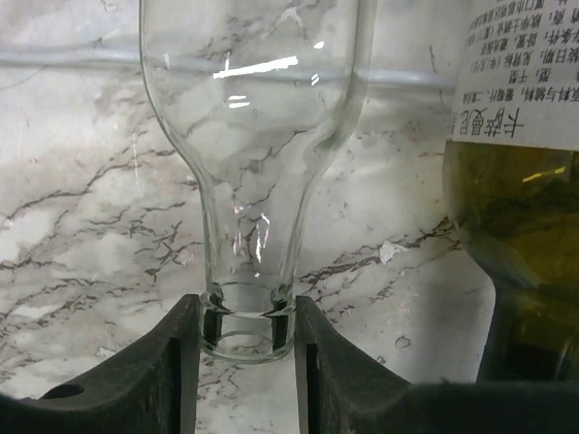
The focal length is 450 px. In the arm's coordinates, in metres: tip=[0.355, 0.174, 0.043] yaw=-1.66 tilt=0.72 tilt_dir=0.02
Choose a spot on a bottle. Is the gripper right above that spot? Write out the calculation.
Bottle: at (576, 218)
Where the gripper would land: (257, 294)
Gap right in the picture ~ 0.079 m
Gap up in the picture ~ 0.033 m
Picture right, in the arm's axes = (cos(yaw), sin(yaw)) = (cos(-1.66), sin(-1.66)) = (-0.089, -0.996)
Picture up, in the arm's axes = (-sin(yaw), cos(yaw)) = (0.996, -0.089)
Move = gap right * picture right + gap up * picture up = 0.079 * (-0.089, -0.996) + 0.033 * (0.996, -0.089) = (0.026, -0.082) m
New position = tip + move = (0.355, 0.174) + (0.026, -0.082) = (0.381, 0.092) m
Length of the move = sqrt(0.026**2 + (-0.082)**2) = 0.086 m
Lined up (within 0.02 m)? 0.086 >= 0.02, so no
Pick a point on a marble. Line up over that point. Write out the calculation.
Marble: at (14, 209)
Where the gripper would land: (257, 294)
Gap right in the picture ~ -0.099 m
Gap up in the picture ~ 0.031 m
Picture right, in the arm's axes = (cos(yaw), sin(yaw)) = (cos(-1.66), sin(-1.66)) = (-0.089, -0.996)
Picture up, in the arm's axes = (-sin(yaw), cos(yaw)) = (0.996, -0.089)
Move = gap right * picture right + gap up * picture up = -0.099 * (-0.089, -0.996) + 0.031 * (0.996, -0.089) = (0.040, 0.096) m
New position = tip + move = (0.355, 0.174) + (0.040, 0.096) = (0.395, 0.270) m
Length of the move = sqrt(0.040**2 + 0.096**2) = 0.104 m
Lined up before the move (within 0.02 m)? 0.104 >= 0.02, so no
